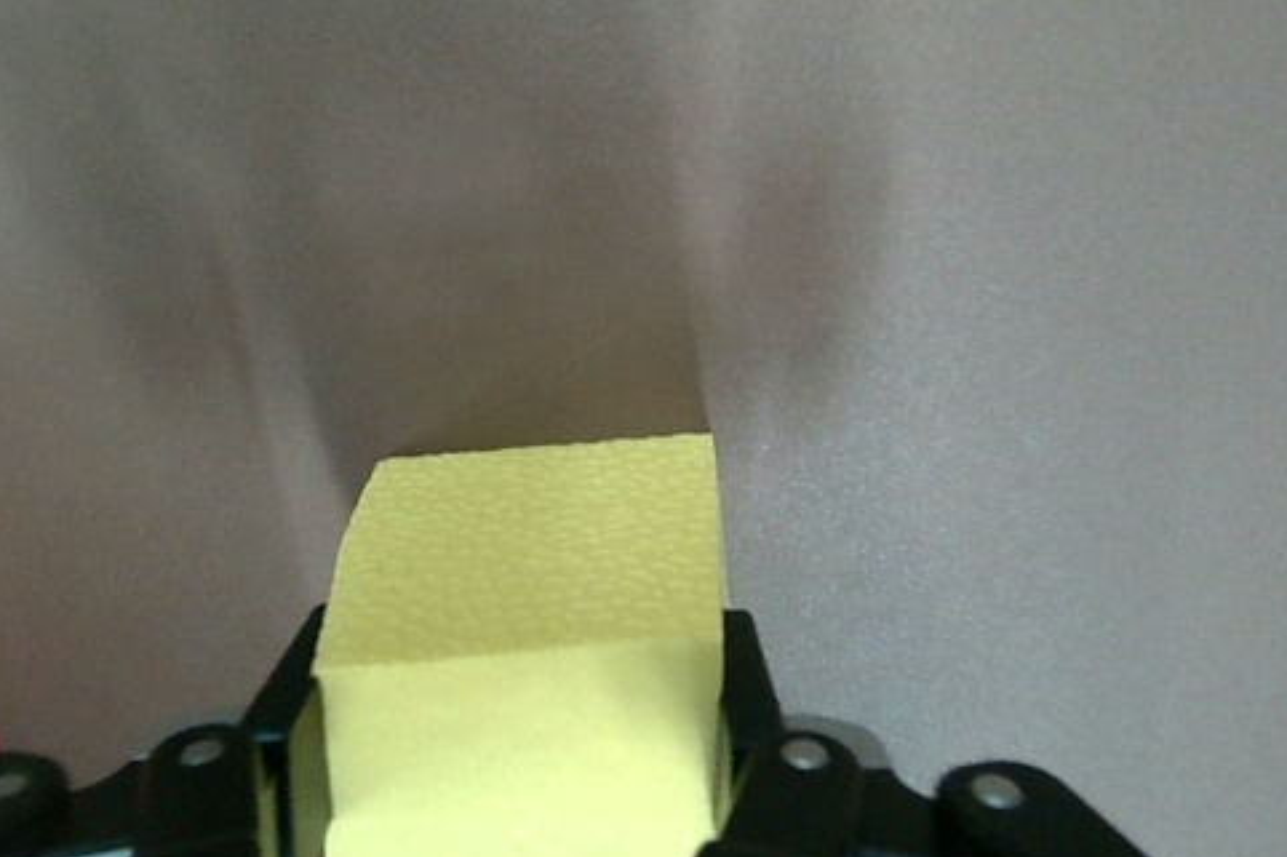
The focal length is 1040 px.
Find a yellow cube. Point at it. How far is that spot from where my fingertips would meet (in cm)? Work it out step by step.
Where the fingertips would meet: at (530, 699), depth ≈ 16.4 cm
Yellow cube: at (527, 698), depth ≈ 13.1 cm
Ahead = object depth - fingertip depth = 13.1 - 16.4 = -3.3 cm
Right of the fingertips ≈ 0.2 cm
Down from the fingertips ≈ -1.3 cm
Straight-line distance = √(ahead² + right² + down²) = √((-3.3)² + 0.2² + (-1.3)²) = 3.6 cm
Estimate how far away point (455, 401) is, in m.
0.183
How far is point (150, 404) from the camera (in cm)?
18.8
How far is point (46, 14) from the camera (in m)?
0.168
